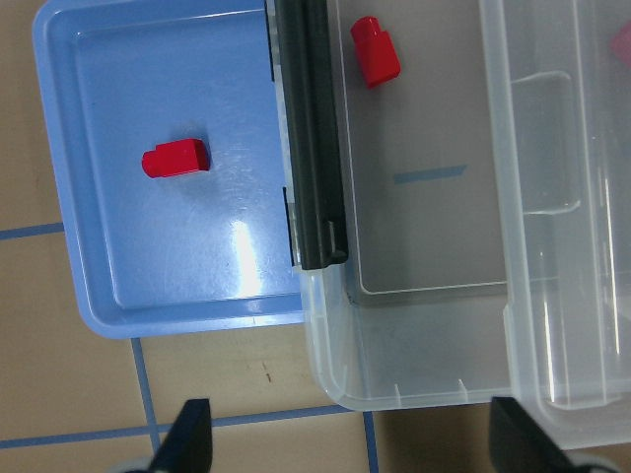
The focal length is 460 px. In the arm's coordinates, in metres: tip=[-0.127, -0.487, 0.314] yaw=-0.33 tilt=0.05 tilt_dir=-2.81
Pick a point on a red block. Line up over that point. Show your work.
Red block: at (182, 157)
Where the gripper would land: (342, 252)
Offset right in the picture ≈ -0.153 m
Offset up in the picture ≈ 0.098 m
Picture right, in the arm's axes = (cos(yaw), sin(yaw)) = (cos(-0.33), sin(-0.33)) = (0.946, -0.324)
Picture up, in the arm's axes = (-sin(yaw), cos(yaw)) = (0.324, 0.946)
Move = offset right * picture right + offset up * picture up = -0.153 * (0.946, -0.324) + 0.098 * (0.324, 0.946) = (-0.113, 0.142) m
Target = tip + move = (-0.127, -0.487) + (-0.113, 0.142) = (-0.240, -0.345) m
Distance to move = sqrt((-0.113)^2 + 0.142^2) = 0.181 m
Already lined up (within 0.02 m)? 0.181 >= 0.02, so no
